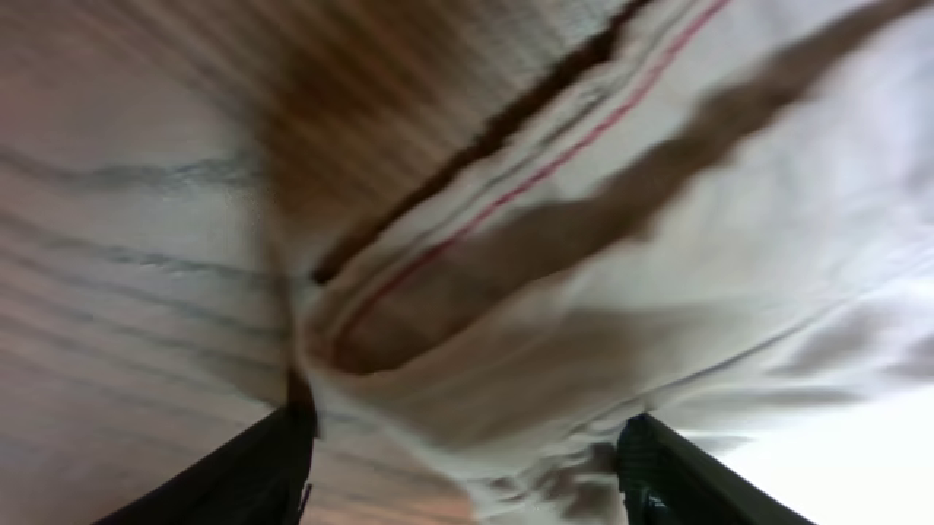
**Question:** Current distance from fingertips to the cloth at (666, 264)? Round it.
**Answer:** roughly 5 centimetres

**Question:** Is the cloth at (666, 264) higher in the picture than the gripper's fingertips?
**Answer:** yes

